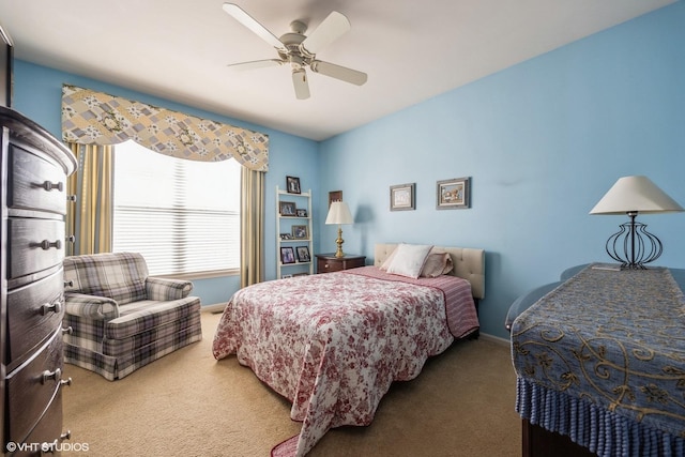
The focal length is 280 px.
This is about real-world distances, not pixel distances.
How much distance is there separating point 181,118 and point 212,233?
151 cm

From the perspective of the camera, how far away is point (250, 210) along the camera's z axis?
410 centimetres

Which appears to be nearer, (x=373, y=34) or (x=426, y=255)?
(x=373, y=34)

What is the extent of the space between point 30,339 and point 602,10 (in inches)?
141

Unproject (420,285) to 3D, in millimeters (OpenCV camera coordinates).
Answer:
(694, 507, 2500)

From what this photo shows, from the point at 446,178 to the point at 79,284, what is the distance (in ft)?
12.3

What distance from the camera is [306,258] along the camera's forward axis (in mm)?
4738

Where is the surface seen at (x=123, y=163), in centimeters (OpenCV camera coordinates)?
(-248, -74, 317)

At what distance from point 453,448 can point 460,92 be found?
322 centimetres

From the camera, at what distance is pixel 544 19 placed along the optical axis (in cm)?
210

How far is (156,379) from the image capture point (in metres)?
2.11

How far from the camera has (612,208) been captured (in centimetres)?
166

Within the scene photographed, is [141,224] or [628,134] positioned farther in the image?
[141,224]

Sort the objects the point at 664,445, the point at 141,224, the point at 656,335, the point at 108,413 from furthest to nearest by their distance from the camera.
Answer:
1. the point at 141,224
2. the point at 108,413
3. the point at 656,335
4. the point at 664,445

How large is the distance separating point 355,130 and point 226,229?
8.09 ft

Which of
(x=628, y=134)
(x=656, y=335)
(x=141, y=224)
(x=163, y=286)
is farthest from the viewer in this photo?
(x=141, y=224)

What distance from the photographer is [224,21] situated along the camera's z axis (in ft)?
6.89

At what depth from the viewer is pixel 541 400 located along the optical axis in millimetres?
682

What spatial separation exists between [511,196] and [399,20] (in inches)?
73.7

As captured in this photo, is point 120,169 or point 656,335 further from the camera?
point 120,169

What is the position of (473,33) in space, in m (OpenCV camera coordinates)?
(1.05, -1.56, 2.23)

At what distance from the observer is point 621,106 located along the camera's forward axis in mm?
2172

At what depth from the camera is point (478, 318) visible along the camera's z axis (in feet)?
9.86
